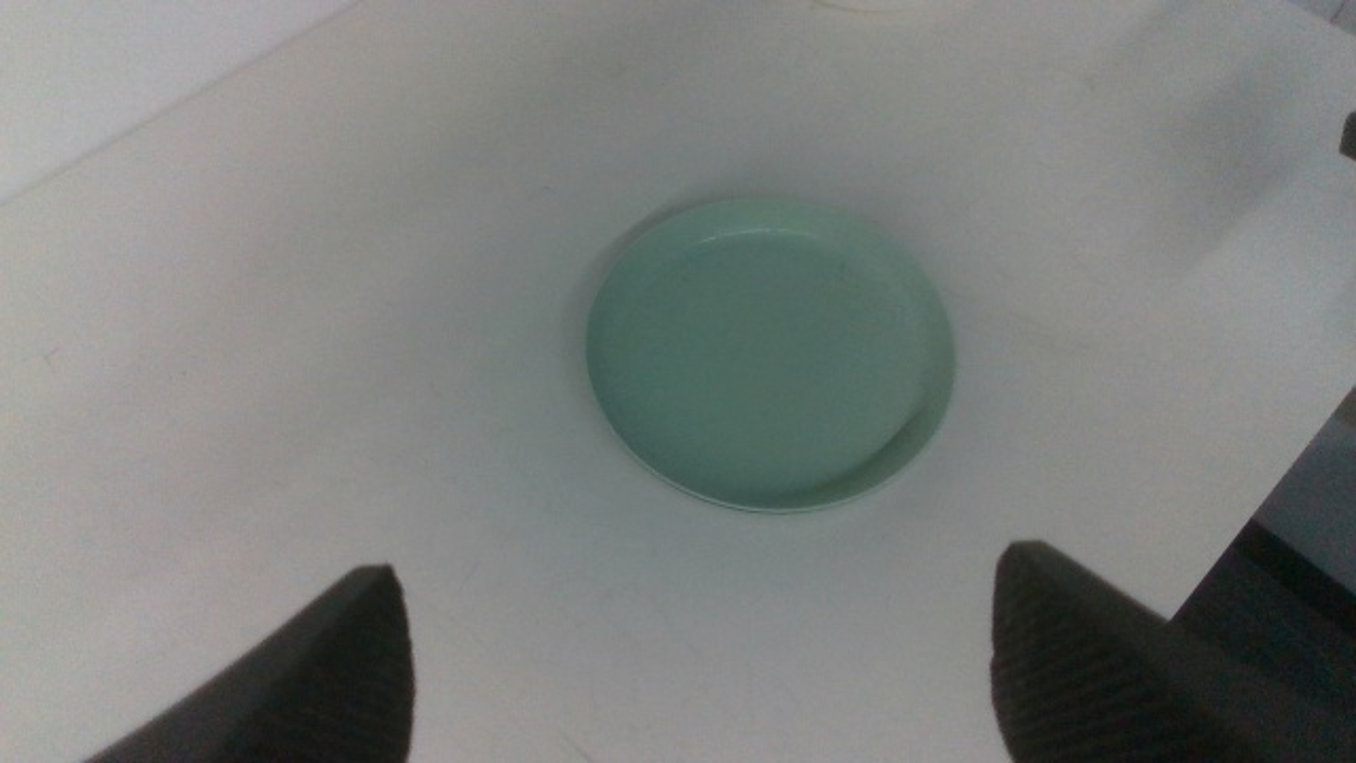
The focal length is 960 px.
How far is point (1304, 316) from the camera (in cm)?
50.3
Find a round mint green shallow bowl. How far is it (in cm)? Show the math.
Position in the image: (774, 357)
Opposite edges: (587, 356), (952, 356)
Size in the image = 952 - 587 = 365 px
Actual size ≈ 18.6 cm
Depth = focal length * actual size / size in the image = 960 * 18.6 / 365 = 48.9 cm
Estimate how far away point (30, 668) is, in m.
0.429
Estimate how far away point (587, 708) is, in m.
0.411
